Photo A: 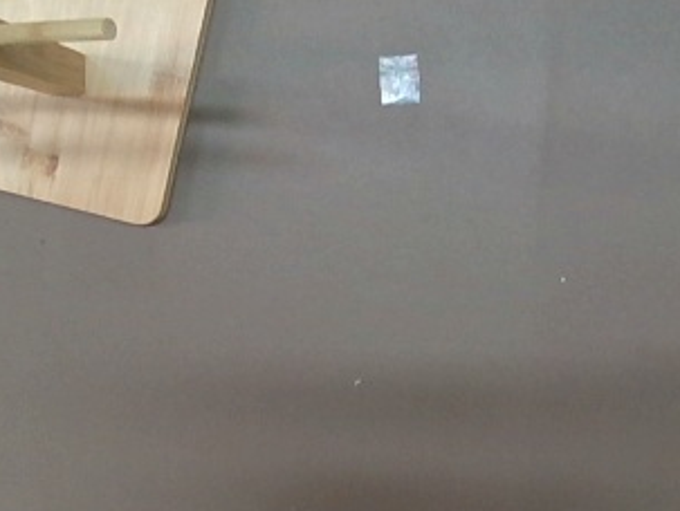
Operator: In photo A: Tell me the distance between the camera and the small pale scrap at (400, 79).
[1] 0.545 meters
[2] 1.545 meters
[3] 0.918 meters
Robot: 1
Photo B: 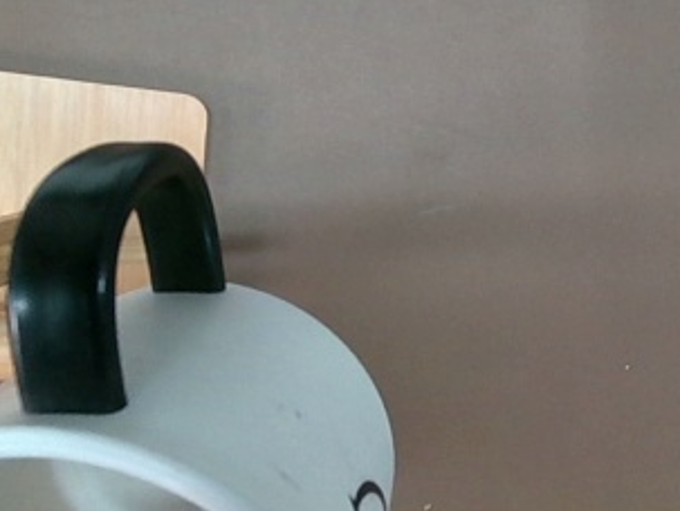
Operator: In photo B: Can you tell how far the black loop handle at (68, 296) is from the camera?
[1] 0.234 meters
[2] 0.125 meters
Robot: 2
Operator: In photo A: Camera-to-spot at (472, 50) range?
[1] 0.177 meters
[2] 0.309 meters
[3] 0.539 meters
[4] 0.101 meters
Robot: 3
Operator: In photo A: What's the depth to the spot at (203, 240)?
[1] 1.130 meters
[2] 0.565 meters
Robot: 2
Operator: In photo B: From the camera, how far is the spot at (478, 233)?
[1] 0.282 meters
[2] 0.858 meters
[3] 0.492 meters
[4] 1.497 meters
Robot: 3
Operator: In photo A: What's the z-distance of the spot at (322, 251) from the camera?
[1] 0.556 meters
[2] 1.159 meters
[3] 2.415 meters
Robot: 1
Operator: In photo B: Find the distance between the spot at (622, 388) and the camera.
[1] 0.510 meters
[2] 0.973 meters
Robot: 1
